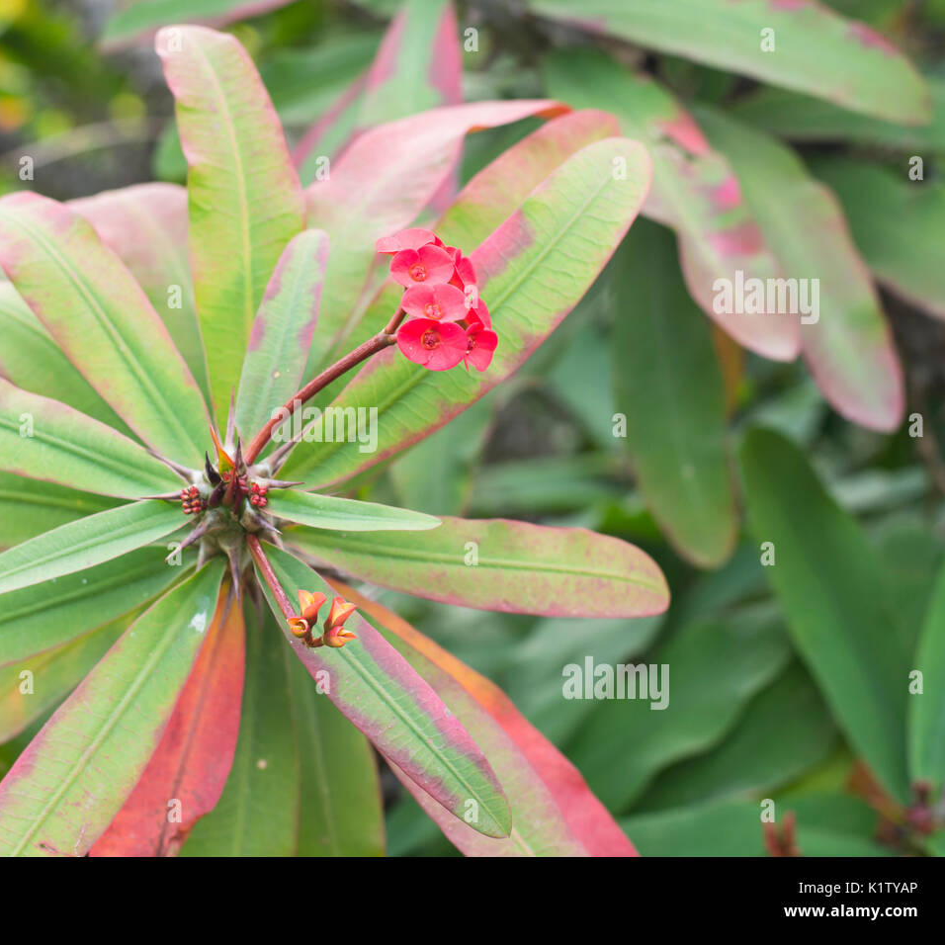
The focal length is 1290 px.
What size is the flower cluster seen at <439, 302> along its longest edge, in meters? ~0.037 meters
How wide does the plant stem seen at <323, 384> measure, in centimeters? ~0.3 centimeters
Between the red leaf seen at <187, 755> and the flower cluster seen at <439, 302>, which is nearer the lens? The flower cluster
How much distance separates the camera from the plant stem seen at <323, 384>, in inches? ~12.4 inches
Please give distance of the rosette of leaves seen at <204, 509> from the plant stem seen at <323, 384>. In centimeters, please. ~4.5 centimeters
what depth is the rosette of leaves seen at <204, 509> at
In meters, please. ~0.327 meters
